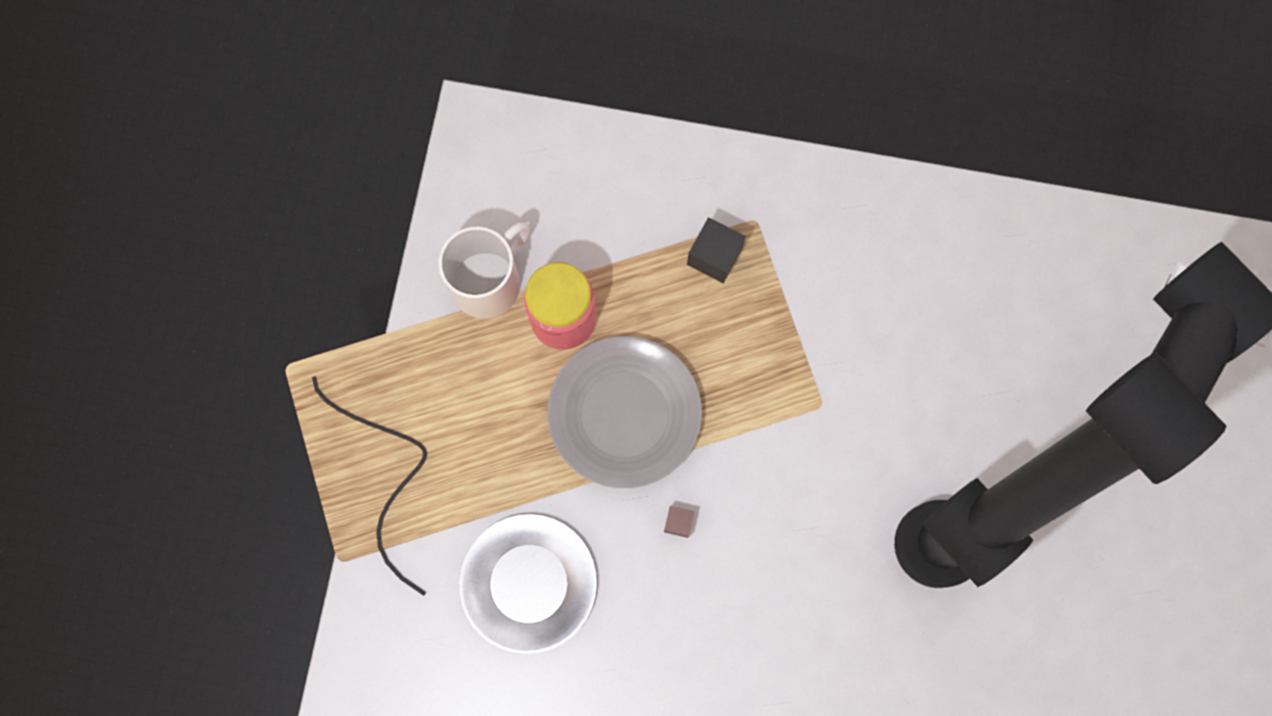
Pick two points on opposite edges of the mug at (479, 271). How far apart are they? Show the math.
Real size ≈ 9.9 cm
Endpoints: (472, 315), (487, 228)
Size in pixels = √((487 − 472)² + (315 − 228)²) = 88 px
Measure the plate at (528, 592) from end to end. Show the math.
Real size ≈ 14.9 cm
Endpoints: (528, 515), (528, 652)
Size in pixels = 652 − 515 = 137 px
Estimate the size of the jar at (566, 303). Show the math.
Real size ≈ 7.4 cm
Endpoints: (528, 316), (594, 294)
Size in pixels = √((594 − 528)² + (316 − 294)²) = 70 px
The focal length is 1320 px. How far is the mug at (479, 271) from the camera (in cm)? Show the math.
Distance from the camera = focal length × real size ÷ size in pixels = 1320 × 9.9 ÷ 88 = 148.5 cm
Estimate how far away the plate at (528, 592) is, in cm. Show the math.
Distance from the camera = focal length × real size ÷ size in pixels = 1320 × 14.9 ÷ 137 = 143.6 cm
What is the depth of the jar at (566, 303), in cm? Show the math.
Distance from the camera = focal length × real size ÷ size in pixels = 1320 × 7.4 ÷ 70 = 139.5 cm
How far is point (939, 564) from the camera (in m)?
1.40
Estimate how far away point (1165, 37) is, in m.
2.27
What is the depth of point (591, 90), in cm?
224.9
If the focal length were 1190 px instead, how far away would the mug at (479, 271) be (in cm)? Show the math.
Distance from the camera = focal length × real size ÷ size in pixels = 1190 × 9.9 ÷ 88 = 133.9 cm
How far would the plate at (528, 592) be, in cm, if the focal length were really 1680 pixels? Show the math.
Distance from the camera = focal length × real size ÷ size in pixels = 1680 × 14.9 ÷ 137 = 182.7 cm
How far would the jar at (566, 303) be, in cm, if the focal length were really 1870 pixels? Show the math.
Distance from the camera = focal length × real size ÷ size in pixels = 1870 × 7.4 ÷ 70 = 197.7 cm
